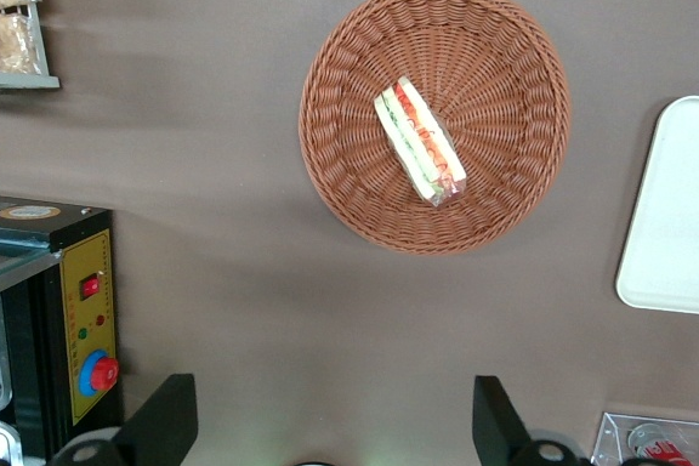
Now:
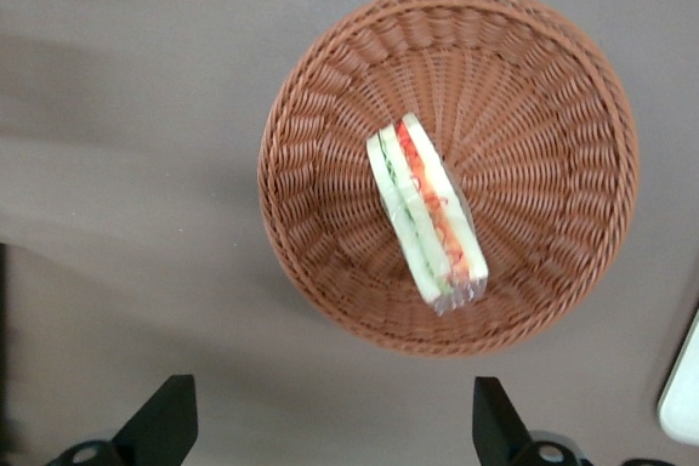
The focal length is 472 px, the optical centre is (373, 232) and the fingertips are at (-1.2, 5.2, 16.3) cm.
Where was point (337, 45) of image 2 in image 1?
[347, 33]
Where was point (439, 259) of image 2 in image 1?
[432, 171]
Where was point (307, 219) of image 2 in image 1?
[336, 163]
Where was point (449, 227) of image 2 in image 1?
[437, 148]
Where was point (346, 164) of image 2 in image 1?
[360, 120]
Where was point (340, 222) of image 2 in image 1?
[360, 164]
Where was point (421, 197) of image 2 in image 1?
[416, 132]
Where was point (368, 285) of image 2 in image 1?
[385, 209]
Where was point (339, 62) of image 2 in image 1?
[349, 45]
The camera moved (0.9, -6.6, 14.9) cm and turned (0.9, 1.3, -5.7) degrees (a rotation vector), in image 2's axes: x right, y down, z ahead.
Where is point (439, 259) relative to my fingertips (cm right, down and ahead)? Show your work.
Same point in image 1: (432, 171)
Lens distortion: small
Without the rotation = (432, 171) rotated by (-0.9, -1.3, 5.7) degrees = (426, 184)
Disparity in y = 184 − 259 = -75 px
Pixels from centre = 184 − 232 = -48 px
Depth = (focal length × move down − pixels from centre × move ahead) ÷ disparity = (472 × (-6.6) − (-48) × 14.9) ÷ (-75) = (-3115.2 − (-715.2)) ÷ (-75) = -2400 ÷ (-75) = 32.0 cm
Right of the camera = (x − centre x) × depth ÷ focal length = (439 − 373) × 32.0 ÷ 472 = 4.5 cm
Down from the camera = (y − centre y) × depth ÷ focal length = (259 − 232) × 32.0 ÷ 472 = 1.8 cm
Offset = (right, down, depth) − fingertips = (4.5, 1.8, 32.0) − (-1.2, 5.2, 16.3) = (5.7, -3.4, 15.7) cm
Between the fingers? no
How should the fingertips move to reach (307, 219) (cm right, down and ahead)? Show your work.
Same point in image 1: (336, 163)
Lens distortion: small
Without the rotation = (336, 163) rotated by (-0.9, -1.3, 5.7) degrees = (332, 167)
Disparity in y = 167 − 219 = -52 px
Pixels from centre = 167 − 232 = -65 px
Depth = (focal length × move down − pixels from centre × move ahead) ÷ disparity = (472 × (-6.6) − (-65) × 14.9) ÷ (-52) = (-3115.2 − (-968.5)) ÷ (-52) = -2146.7 ÷ (-52) = 41.3 cm
Right of the camera = (x − centre x) × depth ÷ focal length = (307 − 373) × 41.3 ÷ 472 = -5.8 cm
Down from the camera = (y − centre y) × depth ÷ focal length = (219 − 232) × 41.3 ÷ 472 = -1.1 cm
Offset = (right, down, depth) − fingertips = (-5.8, -1.1, 41.3) − (-1.2, 5.2, 16.3) = (-4.6, -6.3, 25.0) cm
Between the fingers? no
